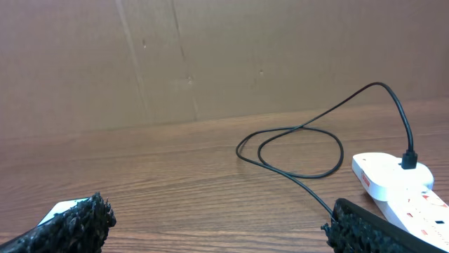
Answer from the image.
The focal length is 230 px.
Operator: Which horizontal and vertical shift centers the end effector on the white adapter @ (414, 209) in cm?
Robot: right 21.6 centimetres / down 12.1 centimetres
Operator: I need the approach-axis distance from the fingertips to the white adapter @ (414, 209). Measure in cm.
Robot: approximately 12.2 centimetres
